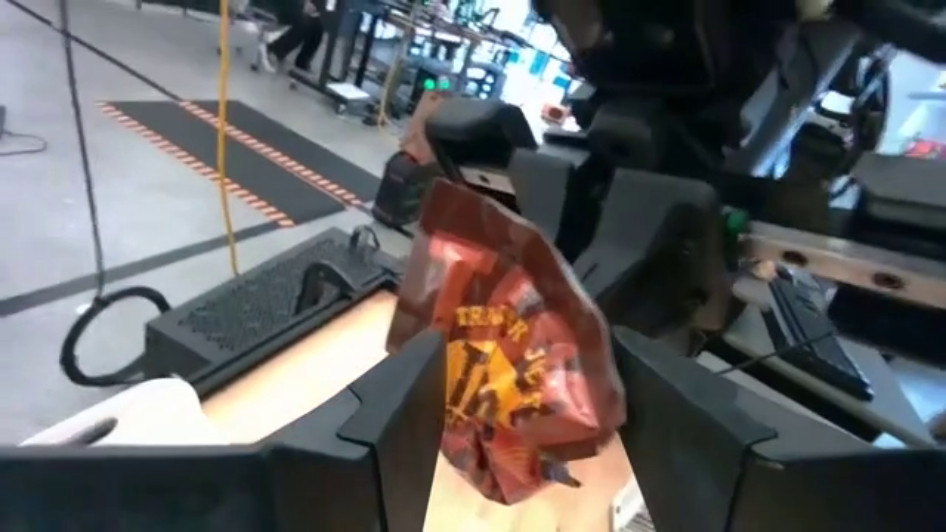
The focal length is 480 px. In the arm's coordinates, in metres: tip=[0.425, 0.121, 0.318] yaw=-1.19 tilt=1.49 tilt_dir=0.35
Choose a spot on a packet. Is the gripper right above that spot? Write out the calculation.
Packet: pixel (491, 288)
Spot straight below the gripper: (517, 362)
Offset right in the picture: about -0.009 m
Offset up in the picture: about 0.014 m
Picture right, in the arm's axes = (cos(yaw), sin(yaw)) = (cos(-1.19), sin(-1.19)) = (0.372, -0.928)
Picture up, in the arm's axes = (-sin(yaw), cos(yaw)) = (0.928, 0.372)
Move = offset right * picture right + offset up * picture up = -0.009 * (0.372, -0.928) + 0.014 * (0.928, 0.372) = (0.010, 0.014) m
Goal = tip + move = (0.425, 0.121) + (0.010, 0.014) = (0.435, 0.135) m
Distance to move = sqrt(0.010^2 + 0.014^2) = 0.017 m
Lined up (within 0.02 m)? 0.017 < 0.02, so yes
